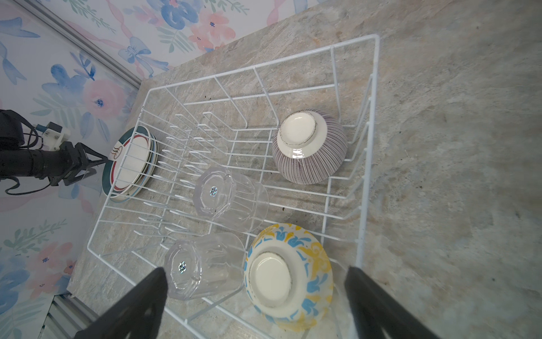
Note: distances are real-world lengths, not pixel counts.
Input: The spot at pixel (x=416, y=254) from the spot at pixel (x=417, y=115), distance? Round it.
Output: 17 centimeters.
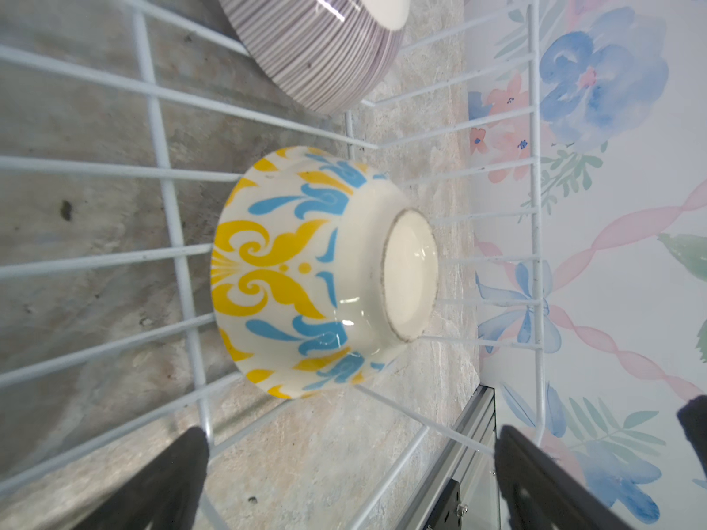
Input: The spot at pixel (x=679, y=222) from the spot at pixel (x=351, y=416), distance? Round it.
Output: 46 centimeters.
